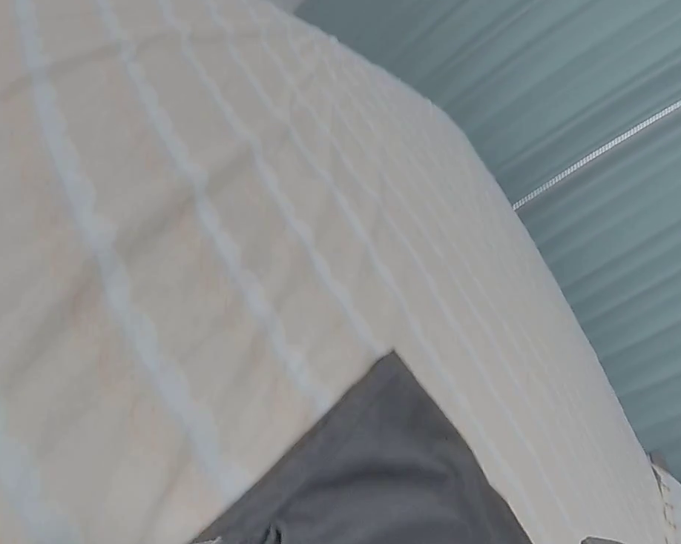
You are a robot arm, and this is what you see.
Question: Which sits in front relative to the camera, point (x=572, y=67) or point (x=260, y=15)?
Answer: point (x=260, y=15)

Question: Depth of point (x=631, y=405) from the viewer? Measure in metres. Just the number.
Answer: 1.34

Question: Could you estimate how far point (x=610, y=378) is from the camera? Measure in metres. Just the number.
Answer: 1.39

Question: Depth-wise, point (x=248, y=357) or point (x=578, y=314): which comes first?
Answer: point (x=248, y=357)

